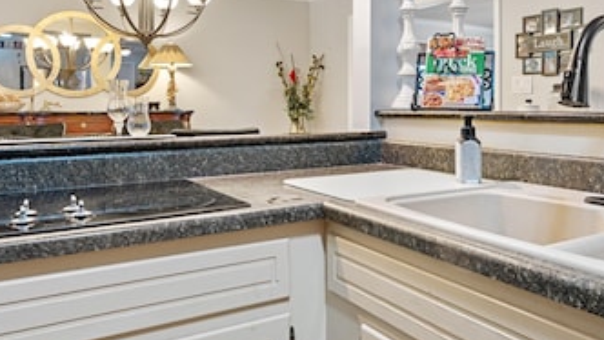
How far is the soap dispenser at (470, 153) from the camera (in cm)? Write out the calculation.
Edges: (468, 115), (468, 184)
Actual size ≈ 17.8 cm
Apparent size = 184 − 115 = 69 px
Focal length ≈ 530 px
Depth = focal length × actual size ÷ apparent size = 530 × 17.8 ÷ 69 = 136.7 cm
